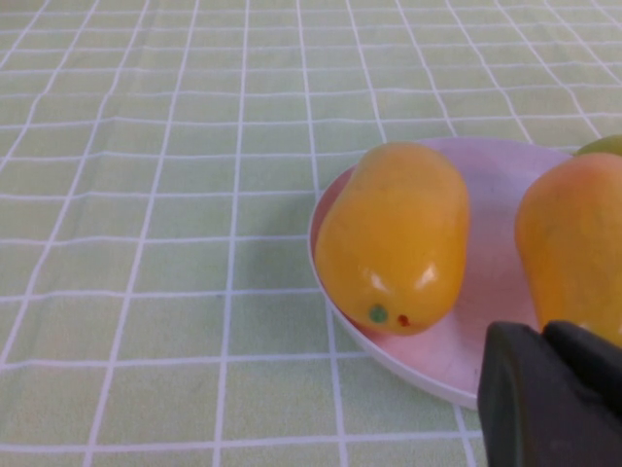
Operator: Estimate the distance between the camera and pixel (18, 380). A rough figure will do. Spell it out.
Robot: Twenty-five centimetres.
Operator: Estimate the distance between the camera and pixel (527, 132). A rough figure will do. Spell it out.
Robot: Forty centimetres.
Operator: Estimate the distance between the camera and the pink plate at pixel (455, 352). A rough figure will do. Spell it out.
Robot: Twenty-six centimetres.
Operator: Estimate the distance between the camera and pixel (148, 266). A rough figure will do. Spell it out.
Robot: Thirty centimetres.
